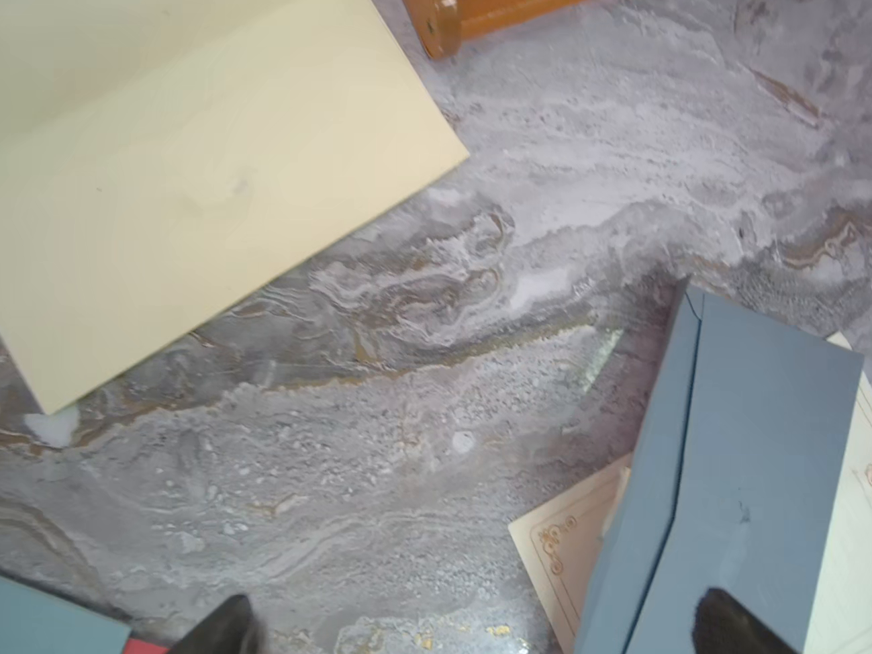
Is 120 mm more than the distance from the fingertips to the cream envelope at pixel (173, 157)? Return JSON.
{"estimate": false}

